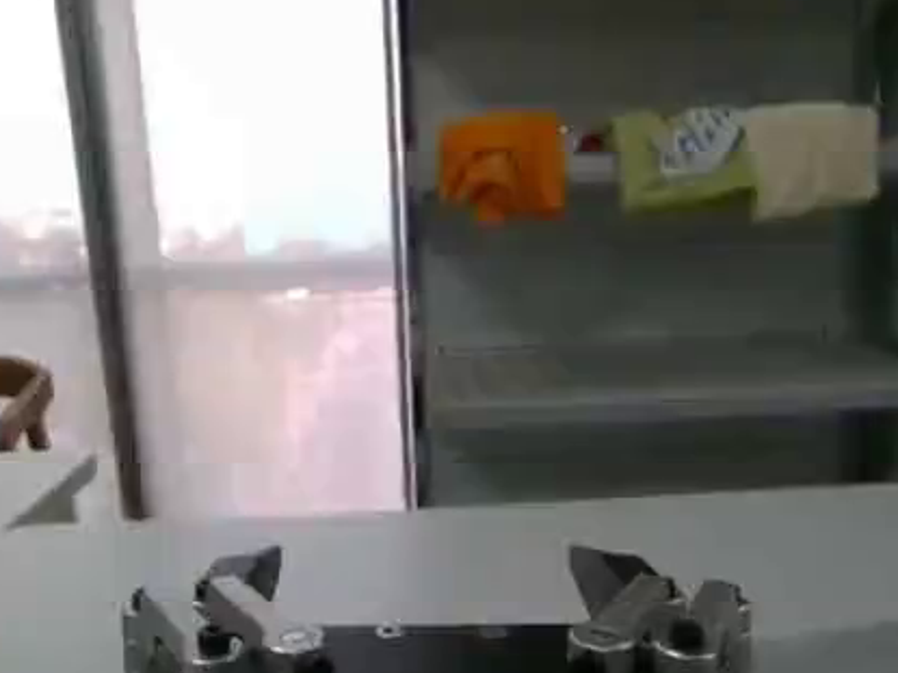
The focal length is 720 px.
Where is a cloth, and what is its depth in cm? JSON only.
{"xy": [500, 148], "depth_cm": 101.5}
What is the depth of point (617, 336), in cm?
146.4
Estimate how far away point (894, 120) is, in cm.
133.0
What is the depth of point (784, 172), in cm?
102.7
